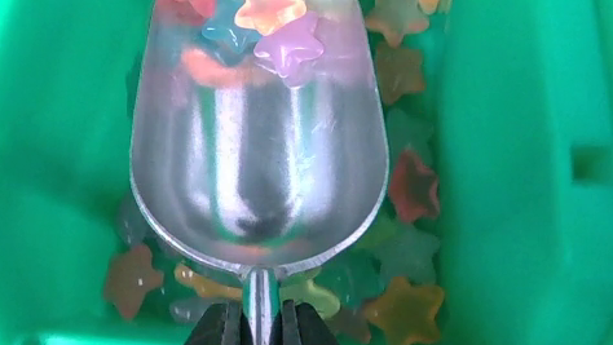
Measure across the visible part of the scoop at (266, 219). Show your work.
Physical size ≈ 4.6 cm
Opposite edges: (150, 223), (372, 217)
Size in pixels = √((372 − 150)² + (223 − 217)²) = 222 px
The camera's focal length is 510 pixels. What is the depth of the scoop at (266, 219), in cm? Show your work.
Distance = focal length × physical size / size in pixels = 510 × 4.6 / 222 = 10.6 cm
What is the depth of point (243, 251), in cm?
10.2
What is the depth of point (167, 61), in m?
0.12
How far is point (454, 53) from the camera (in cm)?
14.3
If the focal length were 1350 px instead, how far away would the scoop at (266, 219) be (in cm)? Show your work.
Distance = focal length × physical size / size in pixels = 1350 × 4.6 / 222 = 28.0 cm
